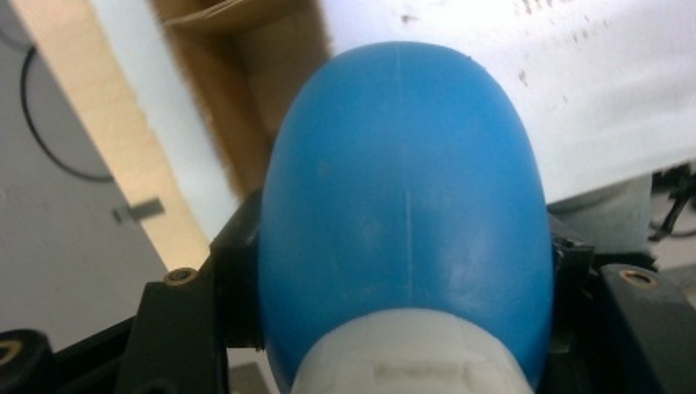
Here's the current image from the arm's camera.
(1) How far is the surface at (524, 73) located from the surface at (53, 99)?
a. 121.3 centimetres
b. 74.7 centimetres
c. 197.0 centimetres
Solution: a
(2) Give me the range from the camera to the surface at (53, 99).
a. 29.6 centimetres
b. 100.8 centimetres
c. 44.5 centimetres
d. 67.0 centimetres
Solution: b
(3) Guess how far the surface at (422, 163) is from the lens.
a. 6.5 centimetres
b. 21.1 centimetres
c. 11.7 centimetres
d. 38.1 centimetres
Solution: a
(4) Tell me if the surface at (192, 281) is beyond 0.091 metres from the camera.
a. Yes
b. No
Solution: b
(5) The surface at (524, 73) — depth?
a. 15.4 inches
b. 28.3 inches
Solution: a
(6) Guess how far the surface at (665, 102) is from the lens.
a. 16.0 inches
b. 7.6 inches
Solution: a
